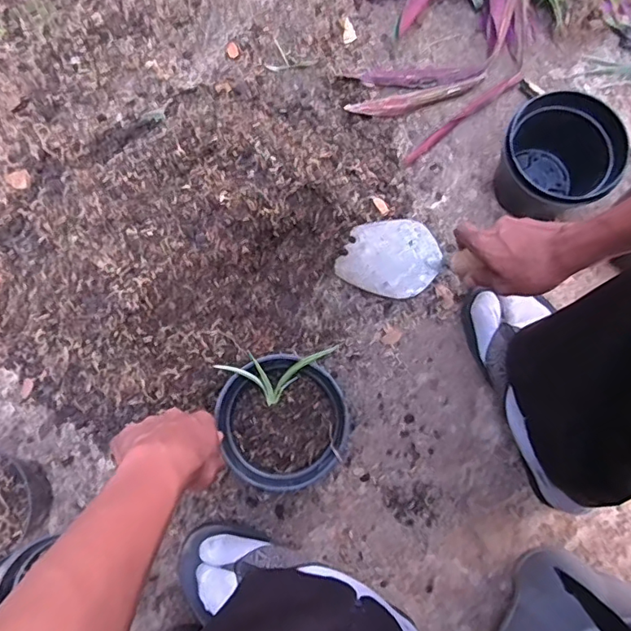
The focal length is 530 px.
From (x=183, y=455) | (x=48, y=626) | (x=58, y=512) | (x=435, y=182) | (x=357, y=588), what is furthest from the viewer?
(x=435, y=182)

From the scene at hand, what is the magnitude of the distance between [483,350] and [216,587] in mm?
397

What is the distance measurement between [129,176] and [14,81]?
29.5 cm

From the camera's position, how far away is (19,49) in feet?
2.344

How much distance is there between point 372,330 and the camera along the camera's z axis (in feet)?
2.204

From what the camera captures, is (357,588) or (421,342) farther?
(421,342)

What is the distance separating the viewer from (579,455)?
0.491m

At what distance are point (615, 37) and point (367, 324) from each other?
1.723 feet

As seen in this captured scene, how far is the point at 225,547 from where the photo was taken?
580 mm

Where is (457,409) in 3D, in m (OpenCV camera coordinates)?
(0.175, 0.116, 0.654)

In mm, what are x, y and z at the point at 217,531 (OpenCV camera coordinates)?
(-111, 245, 600)

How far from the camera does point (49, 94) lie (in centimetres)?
71.1

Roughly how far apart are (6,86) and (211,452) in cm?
60.3

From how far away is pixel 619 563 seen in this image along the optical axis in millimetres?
620

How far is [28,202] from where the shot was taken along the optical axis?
66.7cm

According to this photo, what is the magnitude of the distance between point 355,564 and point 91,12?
0.804 metres

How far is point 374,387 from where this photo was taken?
659mm

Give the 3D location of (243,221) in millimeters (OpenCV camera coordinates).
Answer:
(-80, -103, 581)

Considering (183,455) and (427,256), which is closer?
(183,455)

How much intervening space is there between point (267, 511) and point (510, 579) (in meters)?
0.288

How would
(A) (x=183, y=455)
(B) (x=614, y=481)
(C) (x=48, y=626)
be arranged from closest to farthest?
(C) (x=48, y=626)
(A) (x=183, y=455)
(B) (x=614, y=481)

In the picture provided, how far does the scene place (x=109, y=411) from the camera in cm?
61.9

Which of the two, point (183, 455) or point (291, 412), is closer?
point (183, 455)
